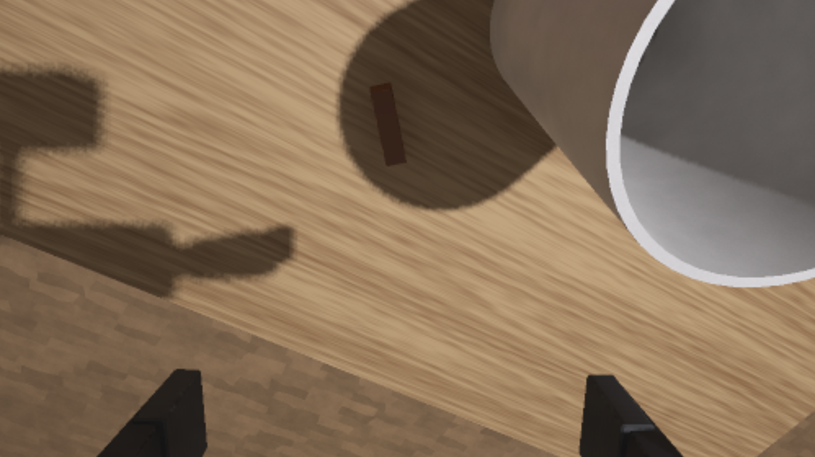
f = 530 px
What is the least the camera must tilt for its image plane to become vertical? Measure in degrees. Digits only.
62

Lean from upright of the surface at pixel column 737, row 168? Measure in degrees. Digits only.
2

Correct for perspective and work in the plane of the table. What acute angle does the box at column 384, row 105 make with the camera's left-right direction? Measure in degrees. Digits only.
80

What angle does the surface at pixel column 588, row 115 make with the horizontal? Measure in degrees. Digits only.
88

